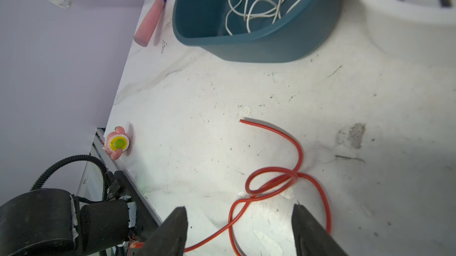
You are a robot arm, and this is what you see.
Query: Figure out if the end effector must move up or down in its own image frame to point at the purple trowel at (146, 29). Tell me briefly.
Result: Up, toward the purple trowel at (146, 29).
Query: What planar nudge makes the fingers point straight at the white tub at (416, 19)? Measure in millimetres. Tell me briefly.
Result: 71 millimeters to the right and 90 millimeters up.
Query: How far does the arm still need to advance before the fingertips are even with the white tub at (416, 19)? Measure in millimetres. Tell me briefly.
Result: About 13 millimeters.
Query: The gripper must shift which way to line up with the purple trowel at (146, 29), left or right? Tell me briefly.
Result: Confirmed: left.
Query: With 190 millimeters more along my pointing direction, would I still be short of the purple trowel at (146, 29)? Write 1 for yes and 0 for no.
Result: 1
